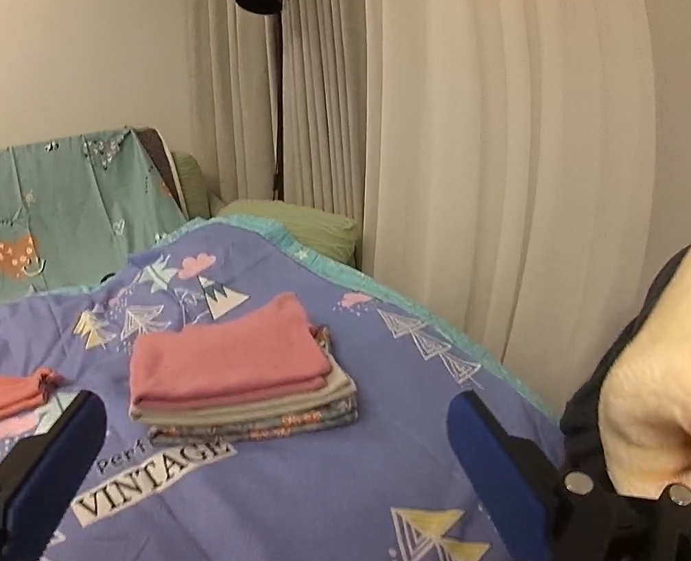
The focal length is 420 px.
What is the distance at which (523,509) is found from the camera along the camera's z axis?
2.89 inches

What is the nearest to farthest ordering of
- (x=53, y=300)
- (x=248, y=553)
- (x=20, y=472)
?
1. (x=20, y=472)
2. (x=248, y=553)
3. (x=53, y=300)

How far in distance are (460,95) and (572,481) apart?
888mm

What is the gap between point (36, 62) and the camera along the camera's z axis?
3.349ft

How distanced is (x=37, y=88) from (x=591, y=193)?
5.333 feet

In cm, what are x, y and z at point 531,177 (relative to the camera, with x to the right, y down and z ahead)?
(39.1, -20.6, 79.8)

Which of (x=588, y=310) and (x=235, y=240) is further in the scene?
(x=235, y=240)

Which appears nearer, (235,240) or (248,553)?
(248,553)

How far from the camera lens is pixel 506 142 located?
2.681ft

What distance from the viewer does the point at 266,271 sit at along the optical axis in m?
0.85

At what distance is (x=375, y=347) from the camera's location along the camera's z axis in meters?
0.62

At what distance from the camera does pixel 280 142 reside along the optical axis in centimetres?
128.7

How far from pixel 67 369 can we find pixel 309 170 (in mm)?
861

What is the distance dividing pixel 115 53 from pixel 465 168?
1318 mm

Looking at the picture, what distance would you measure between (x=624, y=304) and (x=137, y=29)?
177.6cm

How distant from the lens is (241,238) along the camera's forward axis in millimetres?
904

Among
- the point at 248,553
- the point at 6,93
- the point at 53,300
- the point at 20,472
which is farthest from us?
the point at 6,93

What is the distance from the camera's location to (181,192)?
130.8 centimetres

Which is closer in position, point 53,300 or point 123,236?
point 53,300

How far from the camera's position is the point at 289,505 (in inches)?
13.08

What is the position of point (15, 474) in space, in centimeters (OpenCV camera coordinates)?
(-6.5, 4.1, 5.9)

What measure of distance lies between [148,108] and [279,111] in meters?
0.58

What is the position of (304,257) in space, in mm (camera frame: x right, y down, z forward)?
(-88, -50, 909)
